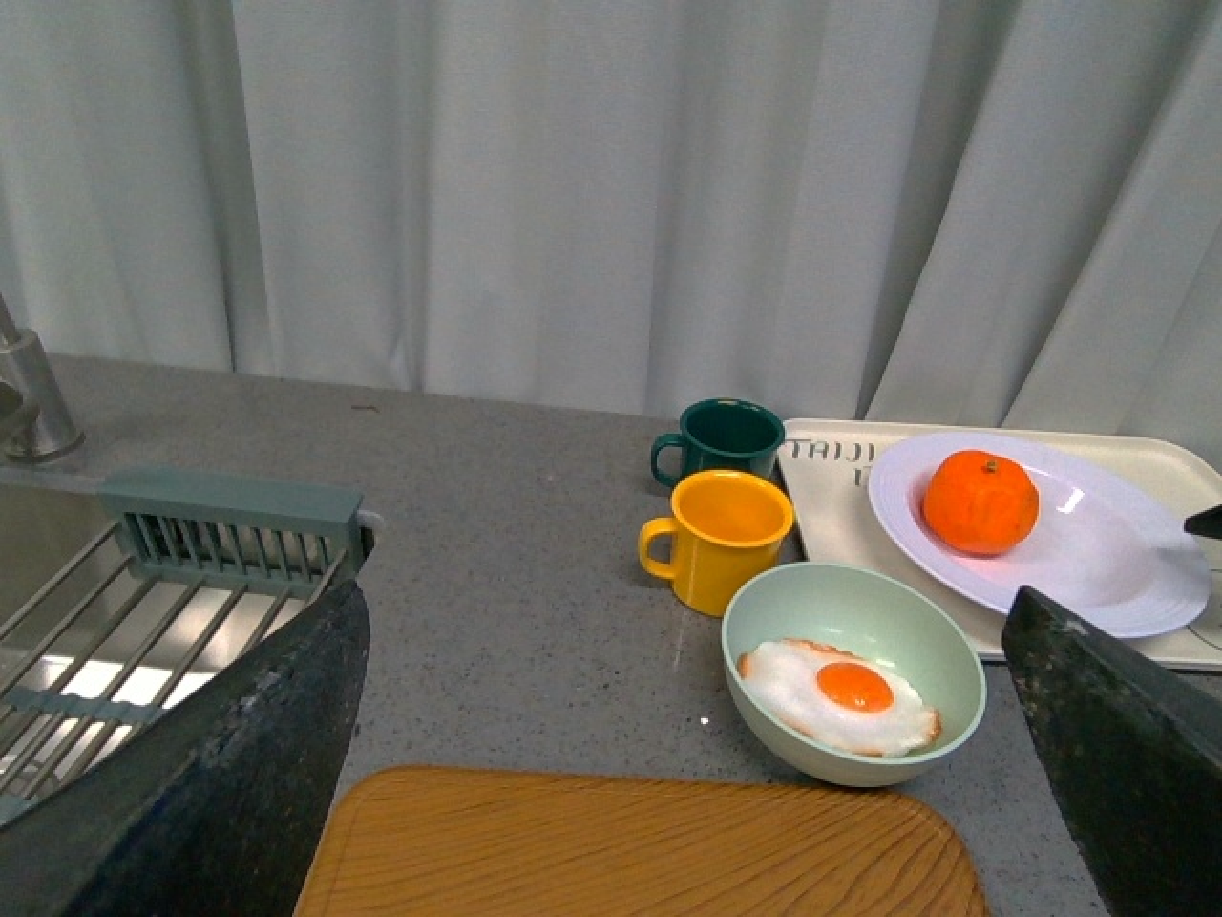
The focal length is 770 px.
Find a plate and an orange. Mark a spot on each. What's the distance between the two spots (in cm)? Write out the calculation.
Plate: at (1104, 553), depth ≈ 56.7 cm
Orange: at (982, 501), depth ≈ 51.9 cm
Offset in the image plane ≈ 12.3 cm
Depth offset = 56.7 - 51.9 = 4.8 cm
Straight-line distance = sqrt(offset in the image plane^2 + depth offset^2) = sqrt(12.3^2 + 4.8^2) = 13.2 cm
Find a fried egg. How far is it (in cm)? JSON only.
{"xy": [833, 696], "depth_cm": 40.6}
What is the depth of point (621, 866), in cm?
33.7
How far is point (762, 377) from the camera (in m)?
0.68
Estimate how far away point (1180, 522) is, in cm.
56.7
